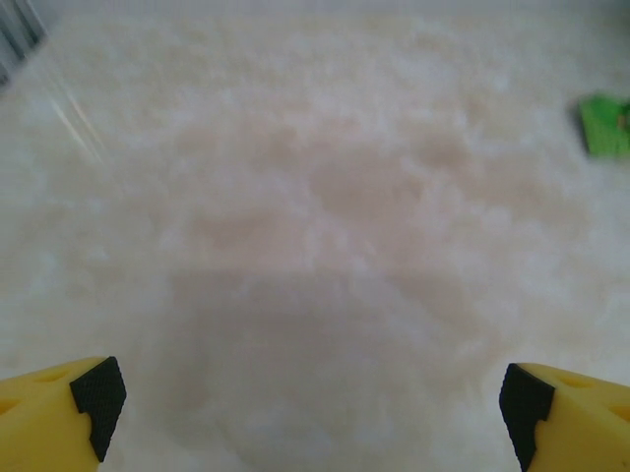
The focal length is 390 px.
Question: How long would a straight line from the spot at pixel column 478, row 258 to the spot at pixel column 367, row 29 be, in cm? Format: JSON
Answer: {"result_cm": 25.8}

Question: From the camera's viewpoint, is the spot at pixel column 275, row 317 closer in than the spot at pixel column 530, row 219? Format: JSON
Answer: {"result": true}

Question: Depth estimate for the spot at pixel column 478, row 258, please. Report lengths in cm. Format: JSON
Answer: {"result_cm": 21.5}

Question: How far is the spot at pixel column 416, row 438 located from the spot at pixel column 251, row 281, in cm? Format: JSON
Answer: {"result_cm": 10.9}

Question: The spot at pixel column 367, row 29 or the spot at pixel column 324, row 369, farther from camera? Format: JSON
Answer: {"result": "spot at pixel column 367, row 29"}

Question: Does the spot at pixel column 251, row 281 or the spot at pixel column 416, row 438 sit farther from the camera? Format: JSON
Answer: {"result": "spot at pixel column 251, row 281"}

